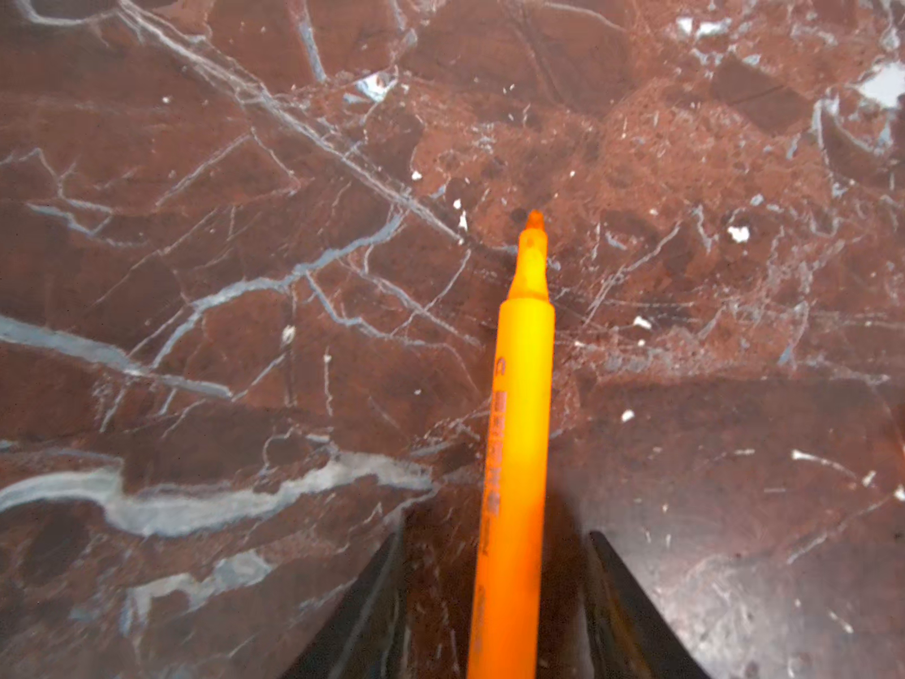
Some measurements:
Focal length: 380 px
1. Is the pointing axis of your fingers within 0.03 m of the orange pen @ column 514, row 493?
yep
